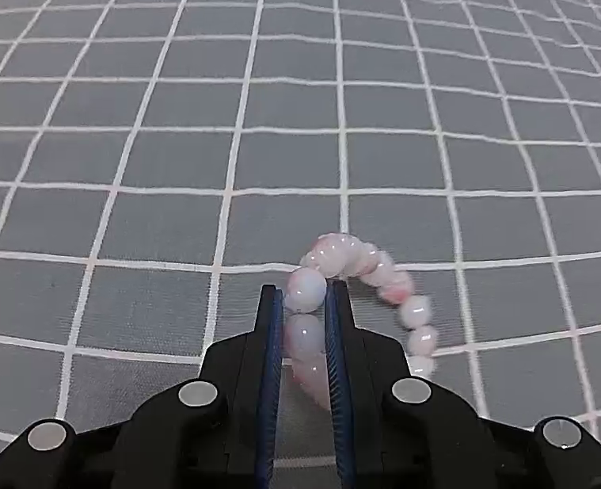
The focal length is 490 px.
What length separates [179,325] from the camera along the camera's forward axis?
171mm

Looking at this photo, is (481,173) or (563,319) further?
(481,173)

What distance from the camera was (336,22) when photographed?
279 millimetres

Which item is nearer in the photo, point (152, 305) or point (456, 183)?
point (152, 305)

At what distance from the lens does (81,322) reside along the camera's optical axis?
0.17 m

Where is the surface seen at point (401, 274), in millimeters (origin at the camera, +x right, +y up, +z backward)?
(38, -12, -180)

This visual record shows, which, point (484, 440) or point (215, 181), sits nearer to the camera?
point (484, 440)

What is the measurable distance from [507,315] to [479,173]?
7.5 centimetres

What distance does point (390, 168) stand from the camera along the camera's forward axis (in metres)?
0.22

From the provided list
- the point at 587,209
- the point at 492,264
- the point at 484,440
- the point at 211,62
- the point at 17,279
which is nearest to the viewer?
the point at 484,440

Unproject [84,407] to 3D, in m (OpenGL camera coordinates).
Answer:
(-0.073, -0.058, -0.149)

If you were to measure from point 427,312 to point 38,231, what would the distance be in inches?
6.28

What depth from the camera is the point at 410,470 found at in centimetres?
6.7

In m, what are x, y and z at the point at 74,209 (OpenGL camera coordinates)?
(-0.096, 0.013, -0.191)

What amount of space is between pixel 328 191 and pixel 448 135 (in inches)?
2.98

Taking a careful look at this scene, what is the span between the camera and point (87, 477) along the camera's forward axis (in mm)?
64

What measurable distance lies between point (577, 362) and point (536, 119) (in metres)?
0.15

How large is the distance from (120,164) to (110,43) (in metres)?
0.10

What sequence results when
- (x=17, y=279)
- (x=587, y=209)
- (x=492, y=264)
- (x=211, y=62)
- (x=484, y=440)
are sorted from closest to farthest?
(x=484, y=440) → (x=17, y=279) → (x=492, y=264) → (x=587, y=209) → (x=211, y=62)

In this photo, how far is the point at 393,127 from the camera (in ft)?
0.77

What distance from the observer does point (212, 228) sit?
194mm

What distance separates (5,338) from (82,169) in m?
0.08

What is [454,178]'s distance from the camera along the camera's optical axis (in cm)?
22.0
